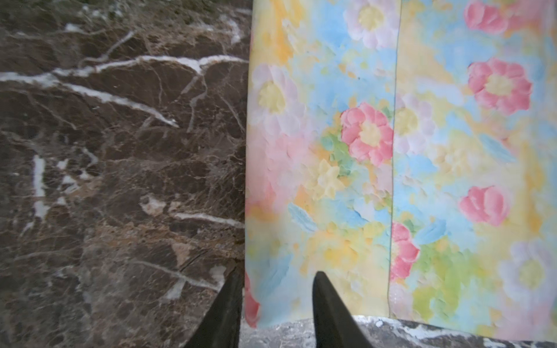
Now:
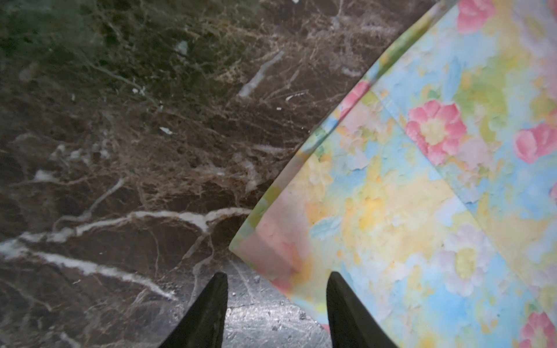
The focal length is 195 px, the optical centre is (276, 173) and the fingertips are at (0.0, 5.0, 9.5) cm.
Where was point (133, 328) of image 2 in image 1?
[141, 148]
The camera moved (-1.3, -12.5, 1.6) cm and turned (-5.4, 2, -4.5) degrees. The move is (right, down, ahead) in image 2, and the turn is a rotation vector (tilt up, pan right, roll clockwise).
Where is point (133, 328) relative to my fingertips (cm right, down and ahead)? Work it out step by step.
In image 1: (141, 148)
Lens distortion: small
Without the rotation = (141, 148) rotated by (5.4, -2, 4.5) degrees = (131, 117)
Disparity in y = 117 - 328 = -211 px
Pixels from centre = 117 - 173 = -56 px
Depth = (focal length * move down - pixels from centre * move ahead) / disparity = (195 * (-12.5) - (-56) * 1.6) / (-211) = (-2437.5 - (-89.6)) / (-211) = -2347.9 / (-211) = 11.1 cm
Right of the camera ≈ -8.1 cm
Down from the camera ≈ 8.3 cm
From the fingertips = (right, down, depth) - fingertips = (-8.1, 8.3, 11.1) - (0.0, 5.0, 9.5) = (-8.1, 3.3, 1.6) cm
Between the fingers? no
